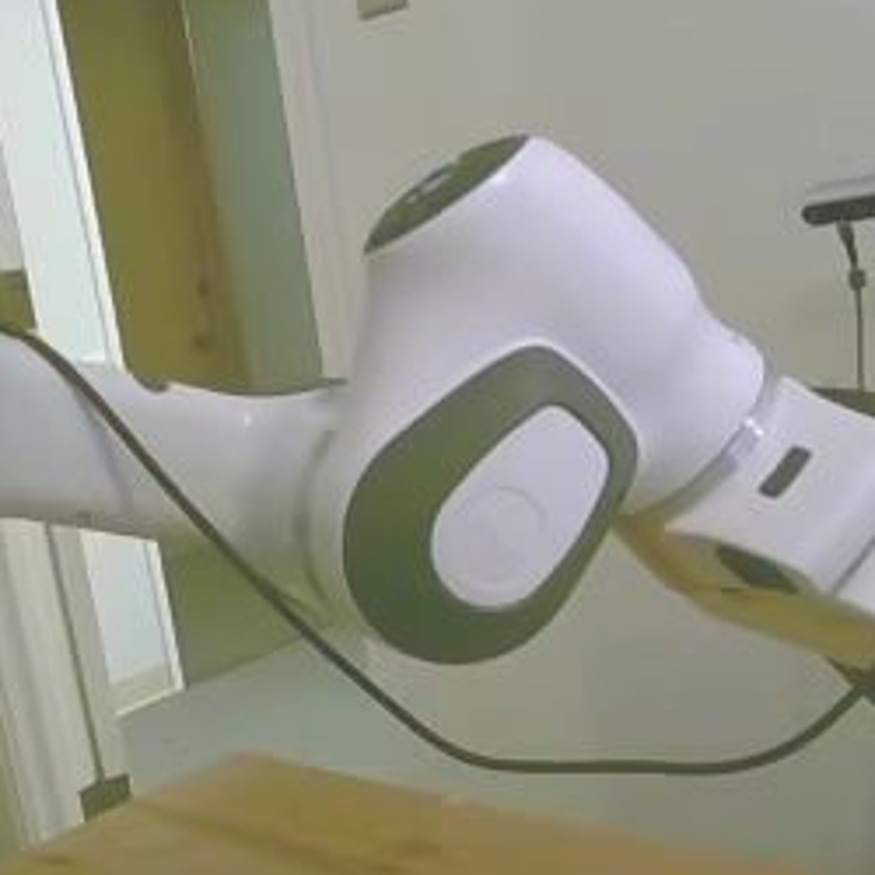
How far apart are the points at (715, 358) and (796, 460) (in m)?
0.04
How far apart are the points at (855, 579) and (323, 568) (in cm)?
17.8
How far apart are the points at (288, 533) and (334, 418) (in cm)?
4.5
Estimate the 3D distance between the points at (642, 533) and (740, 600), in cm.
9.8
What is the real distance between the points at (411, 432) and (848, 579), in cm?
15.7
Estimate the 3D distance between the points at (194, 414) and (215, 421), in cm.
0.9
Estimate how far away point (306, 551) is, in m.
0.47
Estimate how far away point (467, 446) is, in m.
0.43
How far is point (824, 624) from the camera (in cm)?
52.8
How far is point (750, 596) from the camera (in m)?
0.57
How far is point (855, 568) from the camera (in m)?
0.47
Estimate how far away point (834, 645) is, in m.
0.54
